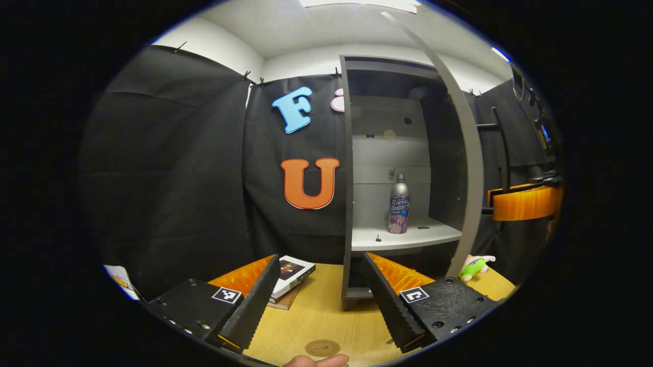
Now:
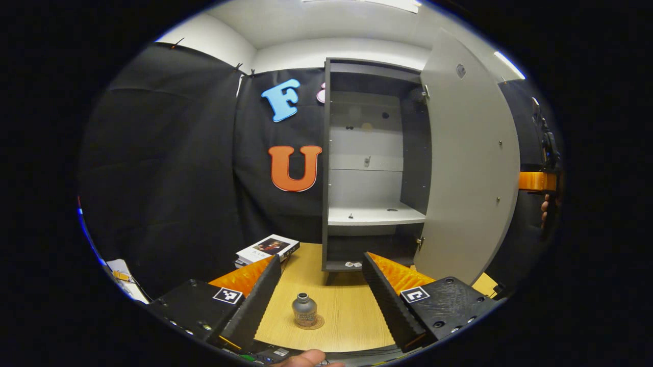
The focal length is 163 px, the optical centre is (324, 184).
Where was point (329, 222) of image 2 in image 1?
[353, 245]
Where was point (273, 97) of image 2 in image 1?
[284, 106]
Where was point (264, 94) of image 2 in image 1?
[275, 103]
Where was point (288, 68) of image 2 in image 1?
[299, 75]
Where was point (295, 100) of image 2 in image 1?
[307, 109]
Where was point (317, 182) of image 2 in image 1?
[335, 199]
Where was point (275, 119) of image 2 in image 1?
[288, 130]
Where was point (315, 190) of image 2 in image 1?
[332, 207]
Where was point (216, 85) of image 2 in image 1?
[222, 92]
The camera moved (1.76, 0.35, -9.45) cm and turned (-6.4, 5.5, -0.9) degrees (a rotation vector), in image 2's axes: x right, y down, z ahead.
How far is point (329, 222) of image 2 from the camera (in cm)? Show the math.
In image 1: (353, 245)
Lens distortion: too large to triangulate
Depth by eye ≈ 47.7 cm
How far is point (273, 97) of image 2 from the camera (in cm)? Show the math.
In image 1: (284, 106)
Lens distortion: too large to triangulate
Depth by eye ≈ 89.3 cm
